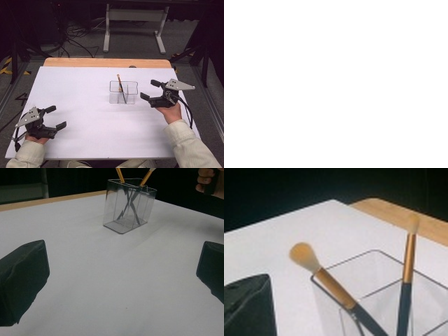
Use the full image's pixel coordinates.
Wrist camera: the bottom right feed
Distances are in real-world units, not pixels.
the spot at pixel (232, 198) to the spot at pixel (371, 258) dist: 41.3 inches.
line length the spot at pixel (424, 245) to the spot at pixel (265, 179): 35.9 inches.
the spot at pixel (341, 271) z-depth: 9.9 inches.
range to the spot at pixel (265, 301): 3.6 inches.
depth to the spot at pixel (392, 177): 63.0 inches.
